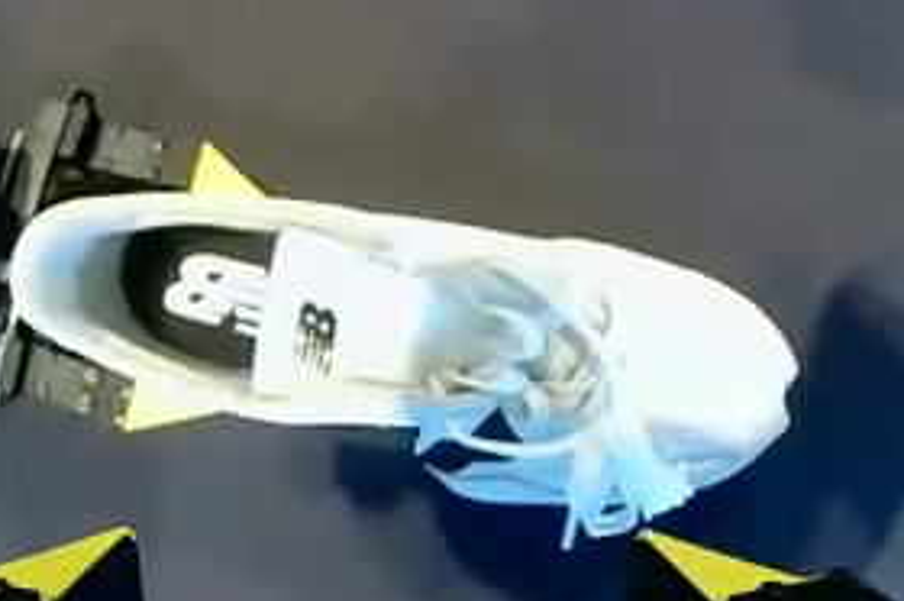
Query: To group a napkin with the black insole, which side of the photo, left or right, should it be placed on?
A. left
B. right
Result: A
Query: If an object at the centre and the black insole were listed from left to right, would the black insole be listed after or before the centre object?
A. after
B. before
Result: B
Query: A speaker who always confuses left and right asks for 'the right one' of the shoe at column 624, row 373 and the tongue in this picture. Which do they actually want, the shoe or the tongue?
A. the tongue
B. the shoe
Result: A
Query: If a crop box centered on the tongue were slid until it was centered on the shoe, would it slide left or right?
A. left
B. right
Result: B
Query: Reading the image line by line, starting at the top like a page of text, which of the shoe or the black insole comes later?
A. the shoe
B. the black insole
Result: A
